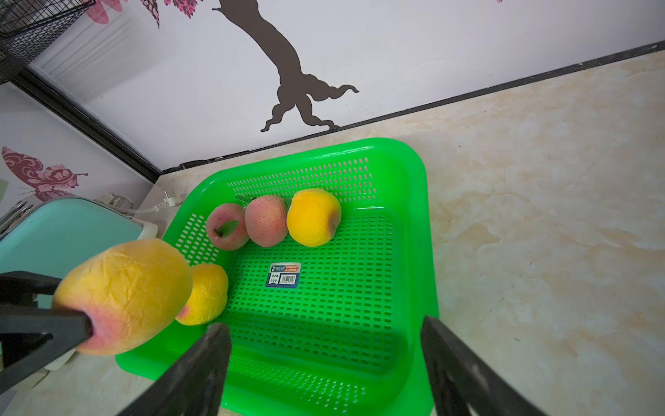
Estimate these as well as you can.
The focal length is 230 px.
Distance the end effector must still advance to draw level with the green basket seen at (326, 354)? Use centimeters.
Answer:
The gripper's remaining advance to be level with the green basket is 10.7 centimeters.
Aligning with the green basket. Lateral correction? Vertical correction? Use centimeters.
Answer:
The sideways and vertical offset from the gripper's axis to the green basket is 0.1 centimeters right and 18.3 centimeters down.
